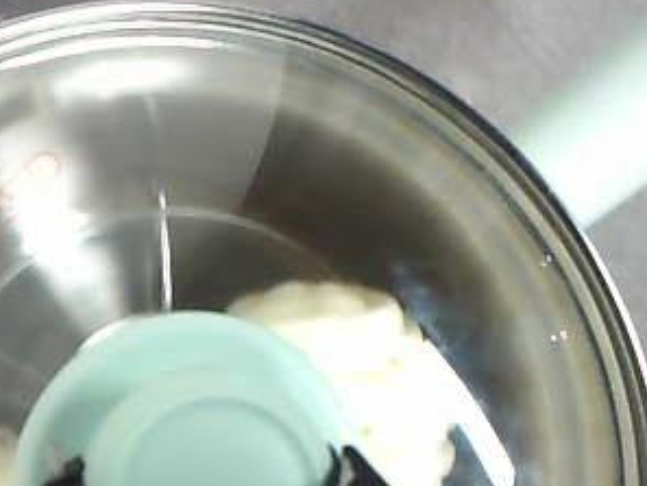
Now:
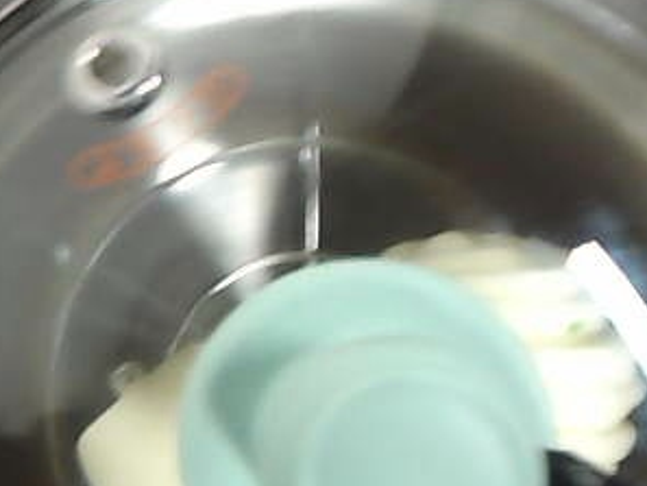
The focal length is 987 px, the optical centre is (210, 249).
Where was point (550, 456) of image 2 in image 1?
[329, 455]
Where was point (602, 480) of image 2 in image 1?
on the gripper
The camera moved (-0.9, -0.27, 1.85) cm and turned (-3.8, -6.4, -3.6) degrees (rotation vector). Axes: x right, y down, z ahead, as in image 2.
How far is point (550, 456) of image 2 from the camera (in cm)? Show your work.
Match in image 1: (329, 455)
Lens distortion: small
Without the rotation = (329, 455) rotated by (3.8, 6.4, 3.6) degrees = (429, 401)
Shift in x = 429 - 550 = -121 px
Pixels from centre = 429 - 210 = 219 px
Depth = (focal length * move right - pixels from centre * move ahead) / shift = (987 * (-0.9) - 219 * 1.85) / (-121) = (-888.3 - 405.15) / (-121) = -1293.45 / (-121) = 10.7 cm
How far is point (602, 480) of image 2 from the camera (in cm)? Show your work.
Match in image 1: it moves with the camera, so can't triangulate
Depth ≈ 11.2 cm
